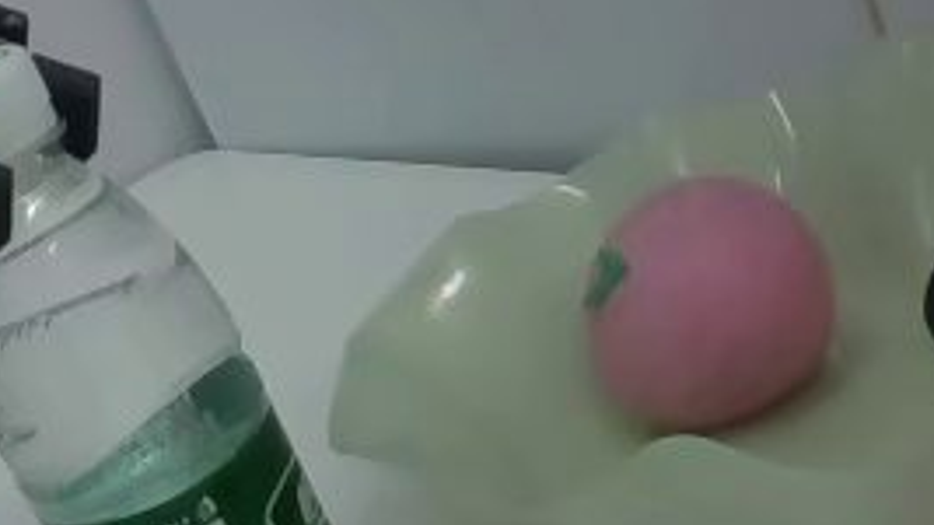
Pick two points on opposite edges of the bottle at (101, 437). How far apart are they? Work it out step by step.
True size ≈ 5.6 cm
Edge pixels: (20, 478), (249, 364)
Size in the image = sqrt((249 - 20)^2 + (478 - 364)^2) = 256 px
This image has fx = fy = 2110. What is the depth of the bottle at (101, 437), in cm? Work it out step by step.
Depth = focal length * true size / size in the image = 2110 * 5.6 / 256 = 46.2 cm
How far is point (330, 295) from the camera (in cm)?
76.1
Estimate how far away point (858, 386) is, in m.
0.536
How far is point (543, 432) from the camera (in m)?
0.571
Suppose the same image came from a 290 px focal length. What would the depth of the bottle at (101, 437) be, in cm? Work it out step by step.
Depth = focal length * true size / size in the image = 290 * 5.6 / 256 = 6.3 cm
